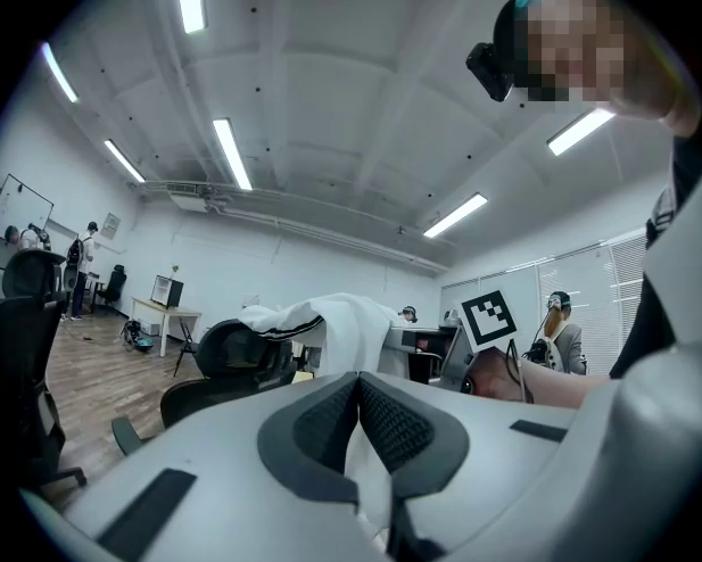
Q: What is the distance between the camera and point <320, 188>?
A: roughly 3.60 m
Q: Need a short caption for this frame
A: Gripper view of draped white fabric in an office
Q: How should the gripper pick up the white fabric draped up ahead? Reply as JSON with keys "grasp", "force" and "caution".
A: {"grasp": "pinch a raised fold between the two jaws", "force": "light but firm enough that the fabric doesn't slip", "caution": "lift slowly so it doesn't snag on the chair or desk"}
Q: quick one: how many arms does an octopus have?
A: Eight
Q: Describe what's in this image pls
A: A fisheye view past a gripper's dark jaws shows a white-walled room with office chairs, draped white fabric, a black-and-white square marker and several people, one leaning in close at the upper right.
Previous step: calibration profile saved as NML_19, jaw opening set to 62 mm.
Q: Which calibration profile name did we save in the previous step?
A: The calibration profile was saved as NML_19.
